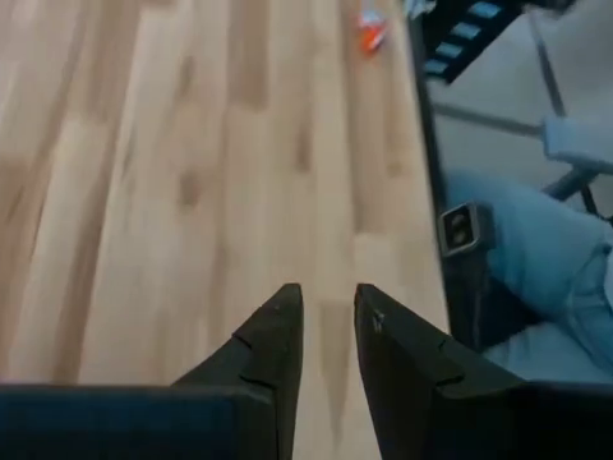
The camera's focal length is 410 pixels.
what's the real distance the spot at [285, 141] to the spot at [429, 170]
A: 6.7 inches
B: 3.1 inches
A

what's the real distance the spot at [113, 136] to the spot at [321, 440]
A: 7.8 inches
B: 18.7 inches
C: 5.0 inches
D: 12.1 inches
D

what's the real distance the spot at [45, 358] to the spot at [116, 288]
A: 0.6 inches
B: 1.2 inches
C: 0.3 inches
D: 2.6 inches
D

